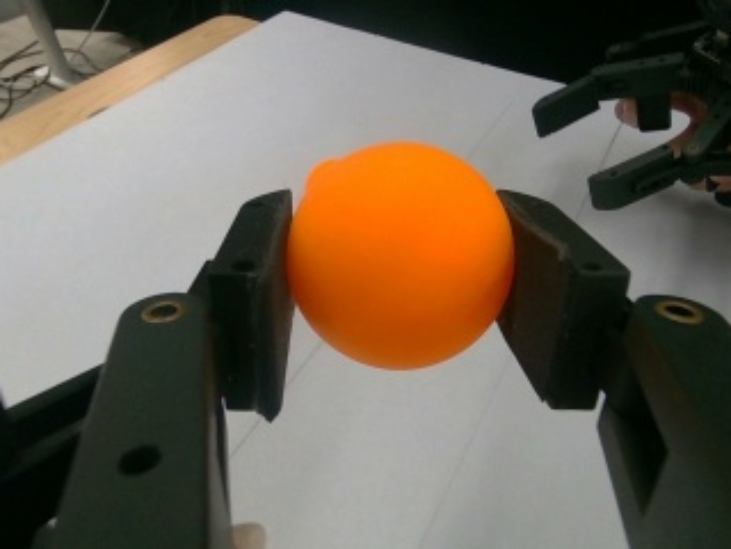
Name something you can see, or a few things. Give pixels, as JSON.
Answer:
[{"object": "orange ball", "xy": [400, 271]}]

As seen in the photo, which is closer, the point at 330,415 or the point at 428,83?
the point at 330,415

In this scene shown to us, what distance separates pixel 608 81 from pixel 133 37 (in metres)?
2.310

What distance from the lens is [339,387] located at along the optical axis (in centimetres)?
25.5

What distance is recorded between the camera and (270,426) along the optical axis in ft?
0.784

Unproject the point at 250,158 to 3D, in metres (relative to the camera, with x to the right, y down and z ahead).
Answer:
(-0.091, -0.091, 0.389)

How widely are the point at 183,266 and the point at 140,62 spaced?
35.4 cm

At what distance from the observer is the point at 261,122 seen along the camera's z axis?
42.6cm

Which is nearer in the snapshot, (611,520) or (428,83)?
(611,520)

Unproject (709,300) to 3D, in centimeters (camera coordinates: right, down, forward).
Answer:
(20.8, 1.6, 30.0)

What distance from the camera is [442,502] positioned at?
0.713 ft

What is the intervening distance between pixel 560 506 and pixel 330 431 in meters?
0.108

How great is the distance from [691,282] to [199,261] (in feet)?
1.011

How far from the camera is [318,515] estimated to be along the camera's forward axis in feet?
0.695

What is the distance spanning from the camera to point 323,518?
0.693 feet

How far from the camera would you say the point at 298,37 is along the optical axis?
0.546 m

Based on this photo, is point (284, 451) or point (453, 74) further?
point (453, 74)

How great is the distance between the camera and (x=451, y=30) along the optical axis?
103.0cm
